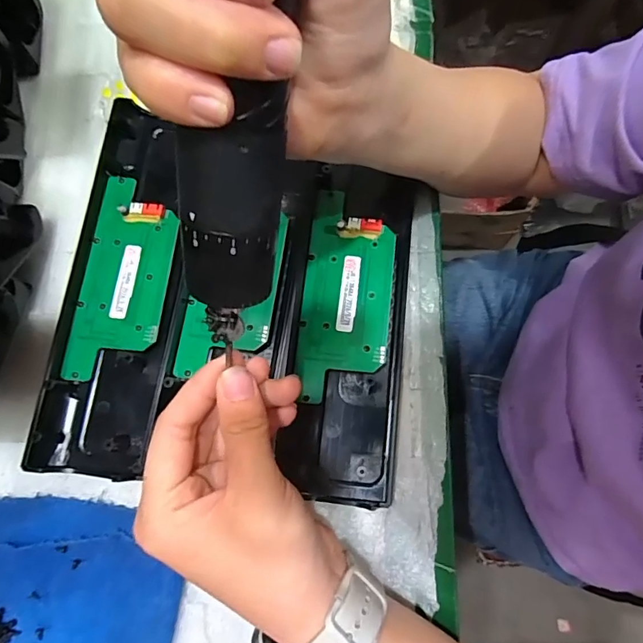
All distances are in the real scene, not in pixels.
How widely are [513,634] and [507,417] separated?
2.655 ft

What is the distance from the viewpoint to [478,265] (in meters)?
0.466

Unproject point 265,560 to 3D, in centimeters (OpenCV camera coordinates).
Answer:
(-2.2, 9.4, 17.7)

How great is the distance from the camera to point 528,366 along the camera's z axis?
388mm

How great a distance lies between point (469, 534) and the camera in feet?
1.420

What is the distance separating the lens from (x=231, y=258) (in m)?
0.158

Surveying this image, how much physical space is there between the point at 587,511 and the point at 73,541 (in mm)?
363

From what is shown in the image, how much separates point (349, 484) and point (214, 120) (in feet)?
0.670

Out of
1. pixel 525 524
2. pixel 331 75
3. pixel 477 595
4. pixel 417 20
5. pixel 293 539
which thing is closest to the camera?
pixel 331 75

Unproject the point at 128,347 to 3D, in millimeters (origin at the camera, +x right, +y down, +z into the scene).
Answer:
(-119, 17, 291)

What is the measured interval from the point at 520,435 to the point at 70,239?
37.7 cm

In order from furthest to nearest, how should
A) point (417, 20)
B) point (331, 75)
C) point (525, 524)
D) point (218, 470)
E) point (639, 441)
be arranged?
point (525, 524), point (417, 20), point (639, 441), point (218, 470), point (331, 75)

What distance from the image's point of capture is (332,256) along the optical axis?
28.9 centimetres

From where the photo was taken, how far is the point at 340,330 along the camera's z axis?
0.277 metres

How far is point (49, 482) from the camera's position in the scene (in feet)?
0.927

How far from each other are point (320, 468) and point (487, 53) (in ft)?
2.789

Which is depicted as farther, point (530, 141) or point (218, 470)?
point (530, 141)

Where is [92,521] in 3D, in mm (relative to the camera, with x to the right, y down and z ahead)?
(-133, 118, 271)

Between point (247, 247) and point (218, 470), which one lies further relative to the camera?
point (218, 470)

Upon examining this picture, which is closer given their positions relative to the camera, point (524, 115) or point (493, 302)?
point (524, 115)

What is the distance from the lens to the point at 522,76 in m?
0.299

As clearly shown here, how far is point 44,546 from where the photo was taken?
0.880 ft

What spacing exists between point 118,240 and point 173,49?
215mm
